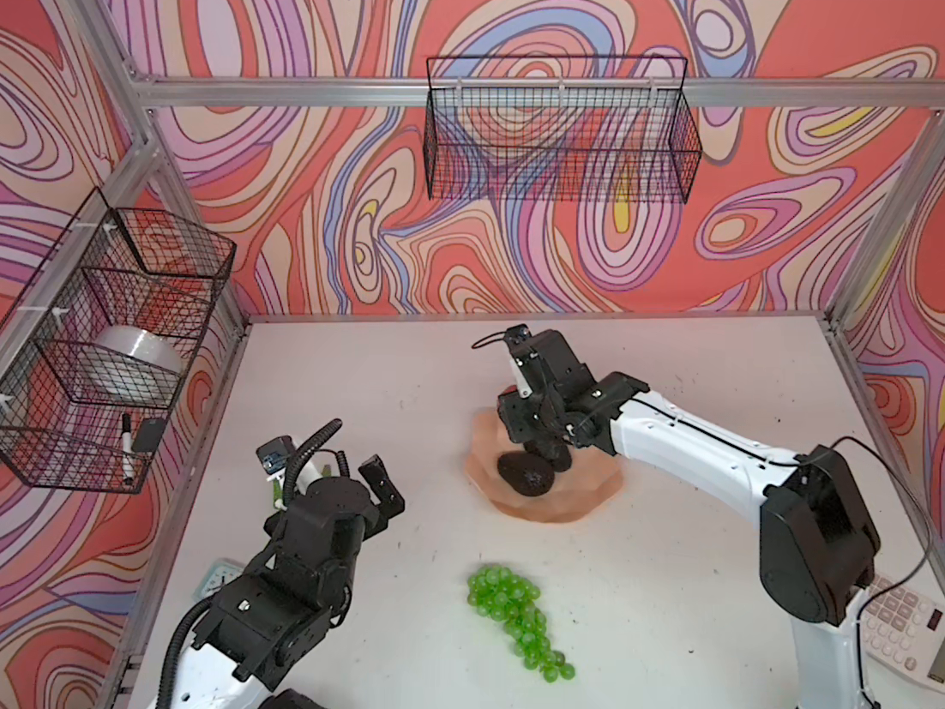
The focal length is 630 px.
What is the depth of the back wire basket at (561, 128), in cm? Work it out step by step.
Actual span ≈ 23.3 cm
Edge pixels: (561, 55), (561, 200)
Span in the image = 200 − 55 = 145 px
Depth = focal length × actual span / span in the image = 630 × 23.3 / 145 = 101.2 cm
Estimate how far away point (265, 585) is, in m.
0.535
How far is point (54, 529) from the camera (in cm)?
77.6
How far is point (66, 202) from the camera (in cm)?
77.3
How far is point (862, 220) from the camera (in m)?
1.125
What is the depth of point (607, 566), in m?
0.907
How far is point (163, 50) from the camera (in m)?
0.880
